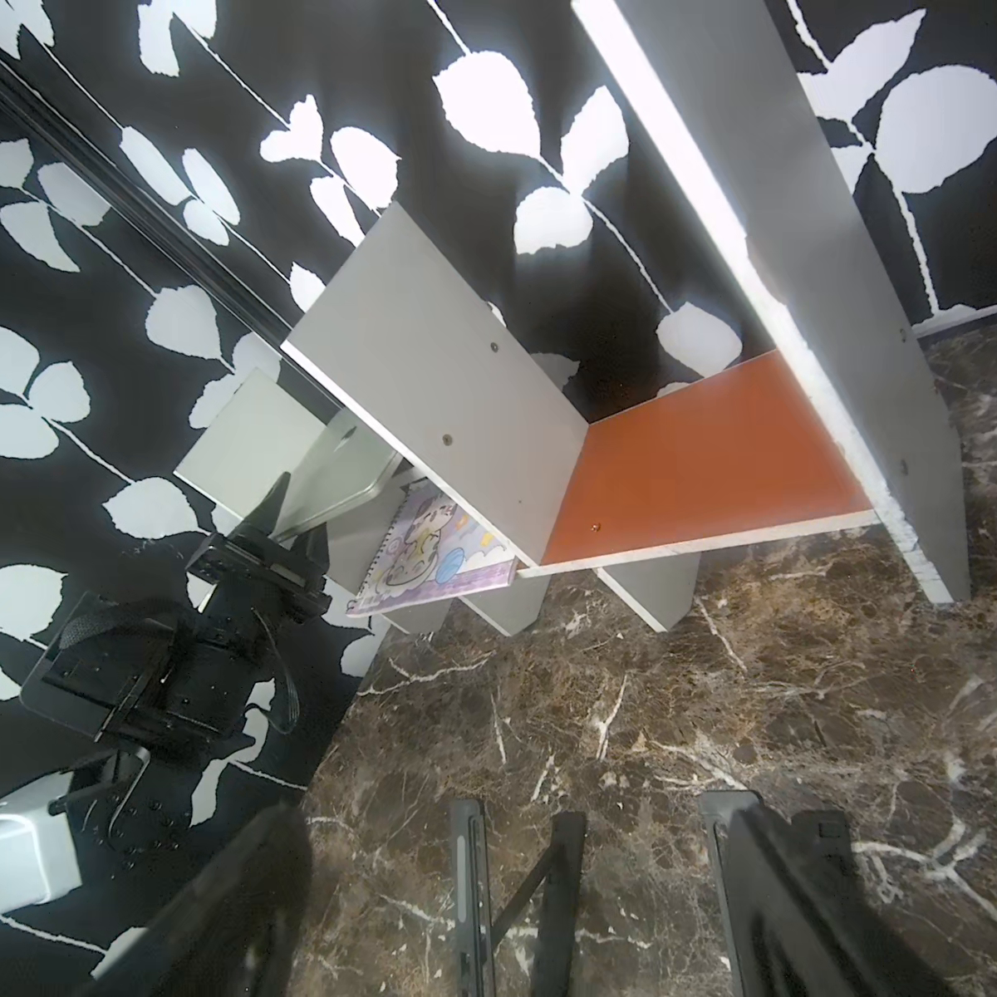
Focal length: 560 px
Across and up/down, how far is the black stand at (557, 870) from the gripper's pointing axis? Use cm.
right by 3.4 cm; down by 32.1 cm
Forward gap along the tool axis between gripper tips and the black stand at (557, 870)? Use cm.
approx. 20.0 cm
